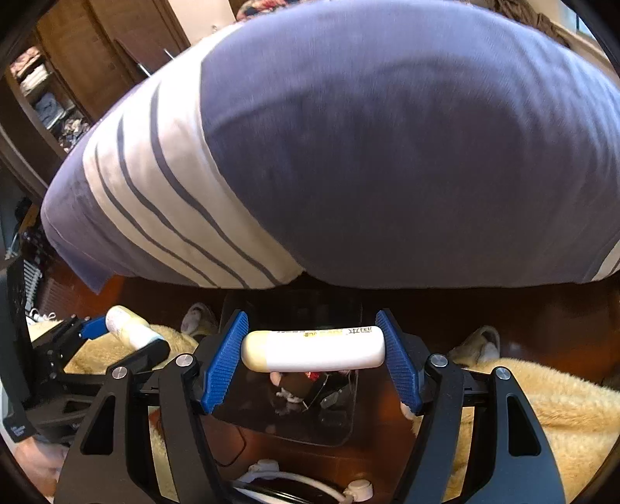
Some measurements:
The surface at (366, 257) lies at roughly 0.211 m from the camera.
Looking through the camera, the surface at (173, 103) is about 0.117 m away.
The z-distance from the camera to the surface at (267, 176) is 0.141 m.
